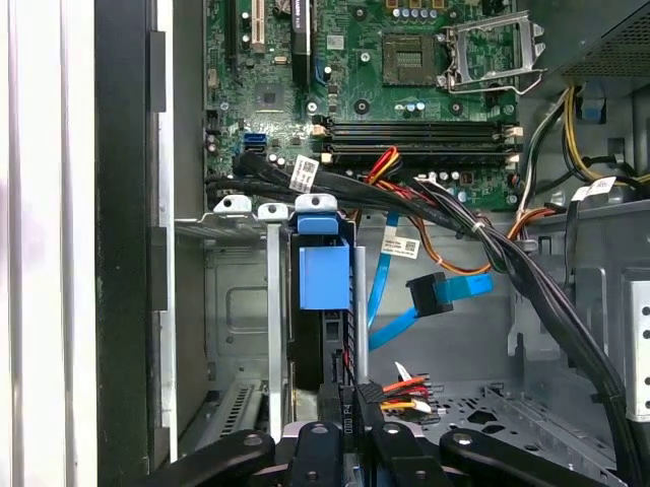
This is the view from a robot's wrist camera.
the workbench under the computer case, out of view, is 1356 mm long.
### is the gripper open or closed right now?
it looks closed, with its fingers close together around the part in the middle.

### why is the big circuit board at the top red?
it's not red, it's green.

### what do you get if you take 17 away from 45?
45 minus 17 is 28.

### depth check: the point at [24, 277] beyond the point at [141, 466]?
Yes

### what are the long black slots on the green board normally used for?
they're normally used to hold memory modules.

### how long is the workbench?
1356 mm

### depth of the green motherboard seen at [406, 91]
[inches]
12.5 in

### Which is the closer of the two, the spot seen at [325, 279] or the point at [313, 132]?
The spot seen at [325, 279]

### Distance from camera to the point at [243, 411]: does it exceed 20 in?
No

